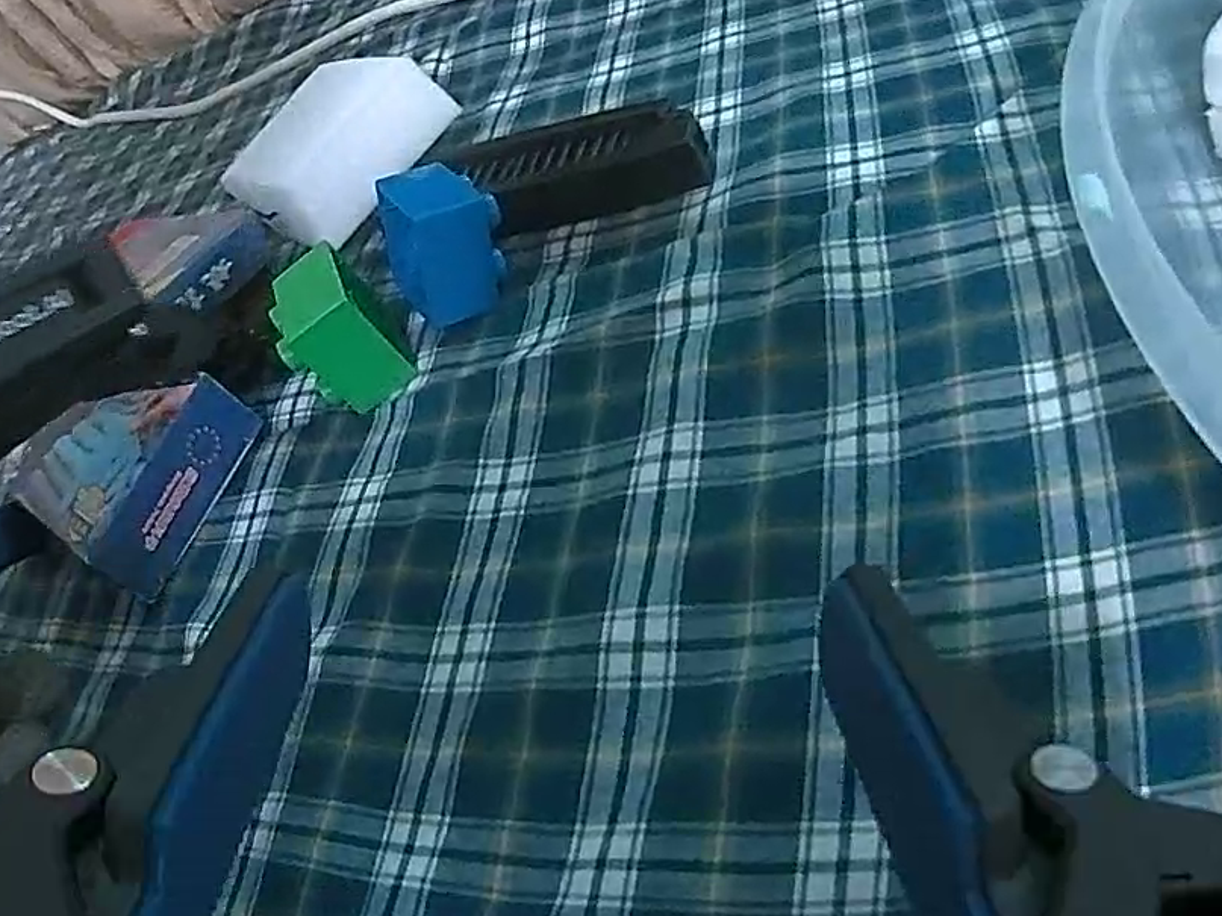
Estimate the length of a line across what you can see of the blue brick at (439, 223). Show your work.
Real span ≈ 4.2 cm
Endpoints: (427, 164), (460, 323)
Span in pixels = √((460 − 427)² + (323 − 164)²) = 162 px
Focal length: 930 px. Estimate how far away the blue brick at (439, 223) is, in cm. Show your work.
Distance from the camera = focal length × real span ÷ span in pixels = 930 × 4.2 ÷ 162 = 24.1 cm
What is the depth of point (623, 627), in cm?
16.0
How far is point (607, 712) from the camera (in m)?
0.151
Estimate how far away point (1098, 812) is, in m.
0.064
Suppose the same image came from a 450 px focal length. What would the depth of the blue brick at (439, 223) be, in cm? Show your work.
Distance from the camera = focal length × real span ÷ span in pixels = 450 × 4.2 ÷ 162 = 11.7 cm
